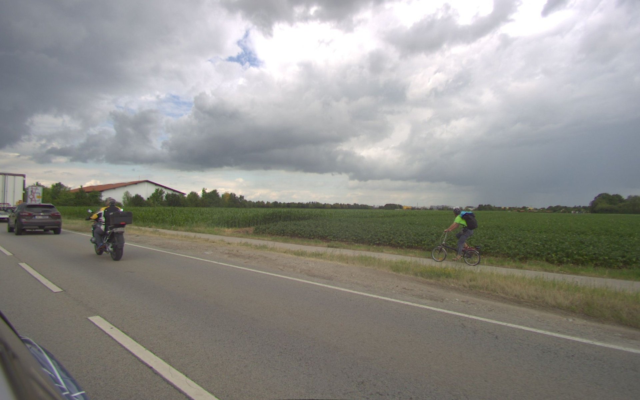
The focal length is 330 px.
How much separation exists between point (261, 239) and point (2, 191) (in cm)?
2371

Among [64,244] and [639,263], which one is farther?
[64,244]

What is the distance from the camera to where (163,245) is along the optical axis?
43.6 ft

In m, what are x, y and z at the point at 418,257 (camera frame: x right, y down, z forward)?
(3.70, 2.05, 11.93)

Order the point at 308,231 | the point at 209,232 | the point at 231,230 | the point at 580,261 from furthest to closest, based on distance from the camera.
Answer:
the point at 231,230 > the point at 209,232 > the point at 308,231 > the point at 580,261

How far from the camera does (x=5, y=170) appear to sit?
87.6 ft

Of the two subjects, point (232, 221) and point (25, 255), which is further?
point (232, 221)

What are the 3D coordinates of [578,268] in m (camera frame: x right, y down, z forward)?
(7.57, 1.95, 9.56)

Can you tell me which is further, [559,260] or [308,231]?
[308,231]

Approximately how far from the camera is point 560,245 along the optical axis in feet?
34.5

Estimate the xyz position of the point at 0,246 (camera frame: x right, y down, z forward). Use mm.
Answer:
(-11295, 1667, 11943)

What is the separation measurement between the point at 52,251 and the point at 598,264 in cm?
1684

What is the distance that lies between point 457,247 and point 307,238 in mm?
8443

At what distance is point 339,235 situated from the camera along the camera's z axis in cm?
1640

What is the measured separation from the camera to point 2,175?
2646 cm

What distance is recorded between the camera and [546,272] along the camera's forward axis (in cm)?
946

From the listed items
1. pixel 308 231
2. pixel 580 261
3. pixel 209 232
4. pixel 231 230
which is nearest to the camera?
pixel 580 261

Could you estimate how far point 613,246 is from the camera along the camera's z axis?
34.1 feet

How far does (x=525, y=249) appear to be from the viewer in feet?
37.3

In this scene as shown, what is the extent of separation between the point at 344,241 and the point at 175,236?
8.44 m

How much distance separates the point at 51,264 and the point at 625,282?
46.2ft

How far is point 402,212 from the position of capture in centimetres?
5630

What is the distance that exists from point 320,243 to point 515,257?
316 inches
